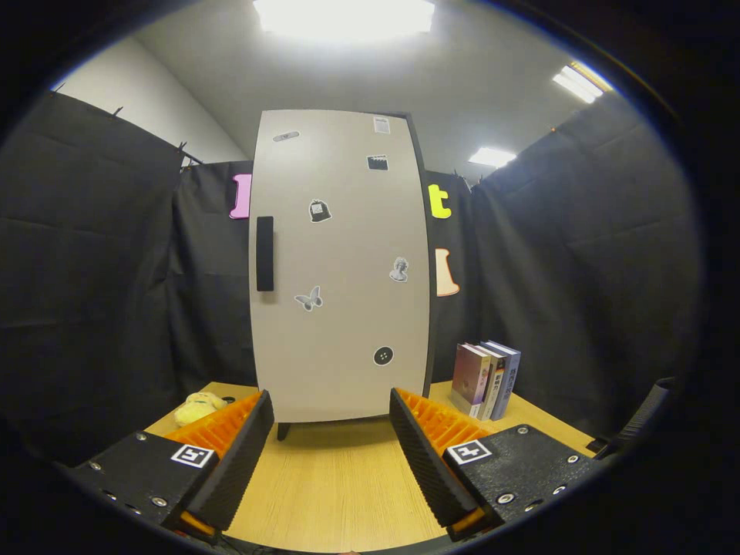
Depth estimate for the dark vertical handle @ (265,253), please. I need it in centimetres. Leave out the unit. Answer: 34.7
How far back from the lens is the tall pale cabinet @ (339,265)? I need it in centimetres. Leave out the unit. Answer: 38.6
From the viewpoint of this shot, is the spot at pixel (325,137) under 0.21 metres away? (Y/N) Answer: N
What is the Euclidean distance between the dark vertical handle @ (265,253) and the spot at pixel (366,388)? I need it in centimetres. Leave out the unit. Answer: 29.6
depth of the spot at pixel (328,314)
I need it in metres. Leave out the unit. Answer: 0.376
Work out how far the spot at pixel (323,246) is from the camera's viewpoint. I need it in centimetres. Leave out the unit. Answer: 38.0
